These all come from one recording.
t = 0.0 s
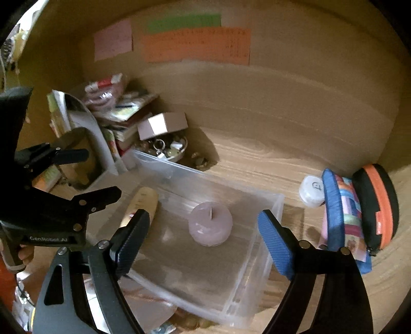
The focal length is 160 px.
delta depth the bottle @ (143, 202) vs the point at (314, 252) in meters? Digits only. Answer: 0.171
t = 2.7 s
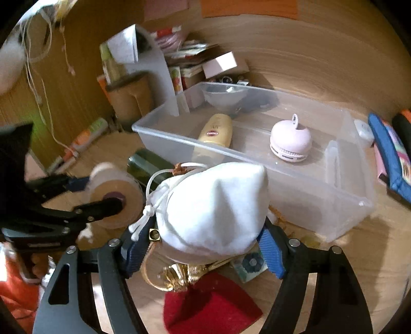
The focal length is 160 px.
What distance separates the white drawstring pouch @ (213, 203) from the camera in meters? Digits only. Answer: 0.081
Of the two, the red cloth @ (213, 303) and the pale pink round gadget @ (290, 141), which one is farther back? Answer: pale pink round gadget
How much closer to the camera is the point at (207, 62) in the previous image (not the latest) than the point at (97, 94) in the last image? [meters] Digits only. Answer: 0.103
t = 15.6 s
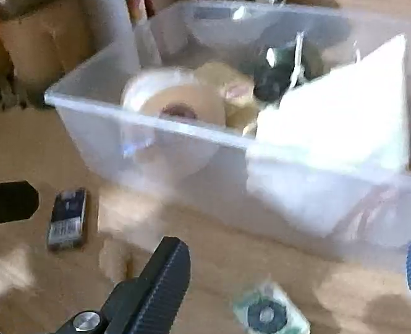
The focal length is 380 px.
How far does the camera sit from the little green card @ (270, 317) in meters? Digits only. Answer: 0.164
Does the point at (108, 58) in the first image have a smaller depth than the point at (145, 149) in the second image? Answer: No
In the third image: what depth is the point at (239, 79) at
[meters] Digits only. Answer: 0.288
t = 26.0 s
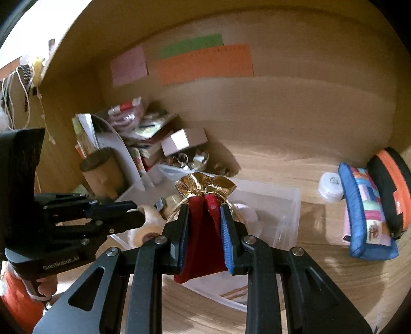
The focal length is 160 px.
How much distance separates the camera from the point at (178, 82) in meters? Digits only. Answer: 0.300
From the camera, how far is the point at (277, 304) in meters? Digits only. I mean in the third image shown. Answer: 0.168
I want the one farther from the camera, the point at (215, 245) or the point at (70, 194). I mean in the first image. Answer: point at (70, 194)
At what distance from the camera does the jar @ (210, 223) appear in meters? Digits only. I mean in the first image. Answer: 0.195
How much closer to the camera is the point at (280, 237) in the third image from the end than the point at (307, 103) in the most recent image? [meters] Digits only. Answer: 0.140
